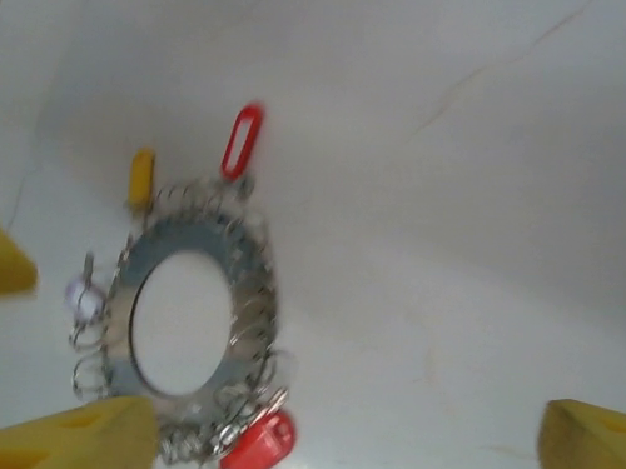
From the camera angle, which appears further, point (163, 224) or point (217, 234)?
point (163, 224)

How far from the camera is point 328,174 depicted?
261mm

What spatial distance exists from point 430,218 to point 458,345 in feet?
0.19

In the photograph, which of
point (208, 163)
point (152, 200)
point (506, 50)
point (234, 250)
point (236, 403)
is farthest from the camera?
point (152, 200)

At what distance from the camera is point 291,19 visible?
0.30 meters

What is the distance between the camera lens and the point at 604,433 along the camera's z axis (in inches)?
2.85

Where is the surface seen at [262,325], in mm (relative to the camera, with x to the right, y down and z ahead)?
(-26, 48, 259)

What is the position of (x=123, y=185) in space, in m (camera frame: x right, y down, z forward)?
(-0.135, -0.035, 0.360)

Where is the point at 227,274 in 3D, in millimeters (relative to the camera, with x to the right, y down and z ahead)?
(-48, 23, 282)

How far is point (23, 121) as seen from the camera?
46.9 centimetres

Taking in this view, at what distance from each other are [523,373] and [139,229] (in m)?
0.26

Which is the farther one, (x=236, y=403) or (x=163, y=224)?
(x=163, y=224)

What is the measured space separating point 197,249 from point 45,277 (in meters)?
0.16

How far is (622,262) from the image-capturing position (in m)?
0.18

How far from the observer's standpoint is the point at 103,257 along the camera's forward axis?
0.35 metres

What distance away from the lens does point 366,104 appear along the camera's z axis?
25.7 cm

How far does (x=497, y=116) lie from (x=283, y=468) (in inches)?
7.59

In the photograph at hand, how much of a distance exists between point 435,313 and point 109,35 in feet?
1.19

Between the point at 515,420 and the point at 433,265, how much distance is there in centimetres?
7.1

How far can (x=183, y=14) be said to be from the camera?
36.6 cm

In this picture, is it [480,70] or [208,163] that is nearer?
[480,70]

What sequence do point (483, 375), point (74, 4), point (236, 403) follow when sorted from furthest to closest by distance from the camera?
point (74, 4) > point (236, 403) > point (483, 375)

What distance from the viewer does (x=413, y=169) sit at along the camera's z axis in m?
0.23
